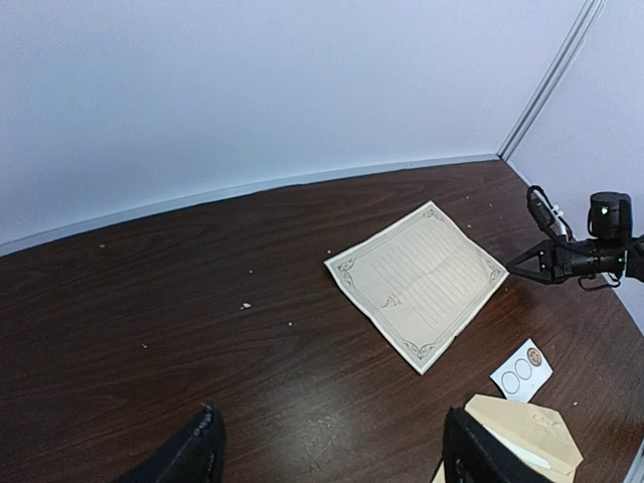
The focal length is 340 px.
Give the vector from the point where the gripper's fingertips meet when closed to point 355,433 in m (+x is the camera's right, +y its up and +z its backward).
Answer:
(0.025, -0.136, -0.227)

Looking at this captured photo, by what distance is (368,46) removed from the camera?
1.372 ft

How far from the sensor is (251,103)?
1.344ft

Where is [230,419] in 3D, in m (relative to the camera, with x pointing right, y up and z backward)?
(-0.099, -0.166, -0.299)

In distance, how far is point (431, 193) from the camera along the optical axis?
0.60 m

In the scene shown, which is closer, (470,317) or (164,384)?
(164,384)

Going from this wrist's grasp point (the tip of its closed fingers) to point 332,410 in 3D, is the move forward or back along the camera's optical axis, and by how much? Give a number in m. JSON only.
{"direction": "forward", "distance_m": 0.238}

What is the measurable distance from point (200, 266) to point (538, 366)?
492mm

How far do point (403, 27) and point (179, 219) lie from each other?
421 mm

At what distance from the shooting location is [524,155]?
2.612ft

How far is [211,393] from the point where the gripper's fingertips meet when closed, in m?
0.27

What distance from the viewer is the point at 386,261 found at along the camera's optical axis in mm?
475

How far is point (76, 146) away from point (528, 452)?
681mm

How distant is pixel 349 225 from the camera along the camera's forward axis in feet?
1.65

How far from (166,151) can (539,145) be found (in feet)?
2.80

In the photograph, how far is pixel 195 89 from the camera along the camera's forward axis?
355 millimetres

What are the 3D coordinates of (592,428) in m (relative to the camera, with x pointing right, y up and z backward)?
(0.408, -0.275, -0.371)

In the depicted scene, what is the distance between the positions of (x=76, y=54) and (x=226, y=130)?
0.22 metres

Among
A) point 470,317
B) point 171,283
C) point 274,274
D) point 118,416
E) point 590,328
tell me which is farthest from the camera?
point 590,328

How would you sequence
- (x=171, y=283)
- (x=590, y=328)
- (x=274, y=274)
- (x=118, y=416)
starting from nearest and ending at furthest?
(x=118, y=416)
(x=171, y=283)
(x=274, y=274)
(x=590, y=328)

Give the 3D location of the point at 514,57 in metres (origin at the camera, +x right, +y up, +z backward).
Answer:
(0.383, 0.404, -0.557)

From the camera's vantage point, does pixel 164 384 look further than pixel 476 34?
No

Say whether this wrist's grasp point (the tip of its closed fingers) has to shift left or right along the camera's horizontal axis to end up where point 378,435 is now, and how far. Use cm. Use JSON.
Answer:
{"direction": "right", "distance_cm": 5.0}

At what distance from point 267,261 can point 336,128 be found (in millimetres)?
245

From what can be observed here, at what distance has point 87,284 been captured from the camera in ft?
1.11

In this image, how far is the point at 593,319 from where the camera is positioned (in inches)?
20.37

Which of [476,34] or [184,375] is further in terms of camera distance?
[476,34]
